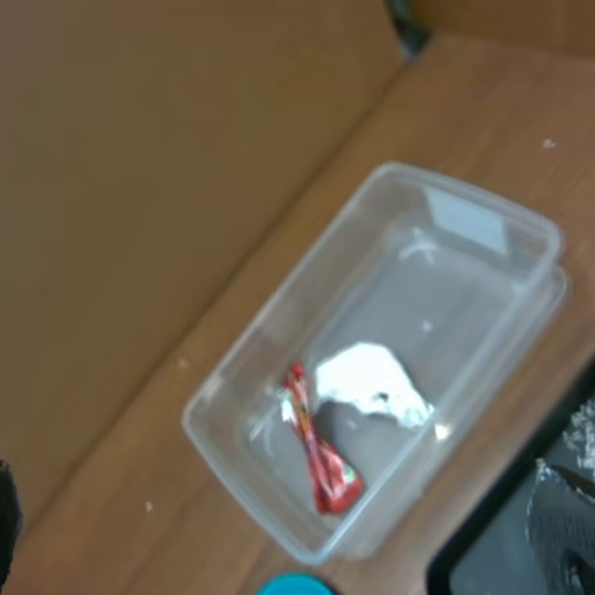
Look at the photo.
How far forward, along the gripper's axis, is the black tray at (476, 547) from the tips of the jaws?
A) 0.100 m
B) 0.355 m
C) 0.152 m
D) 0.232 m

D

Figure out whether the red wrapper at (333, 476) lies left or right of the hand.
A) left
B) right

B

Give the lateral move that would center the gripper on the black tray at (476, 547).
A) right 0.162 m
B) left 0.162 m

A

If we only count the gripper's forward direction, how far is the red wrapper at (333, 476) from the fingertips?
A) 0.653 m
B) 1.416 m
C) 0.301 m
D) 0.139 m

C

Tell me whether the black tray at (476, 547) is above or below the gripper axis in the wrist view, and how far.
A) up 0.288 m
B) down 0.288 m

B

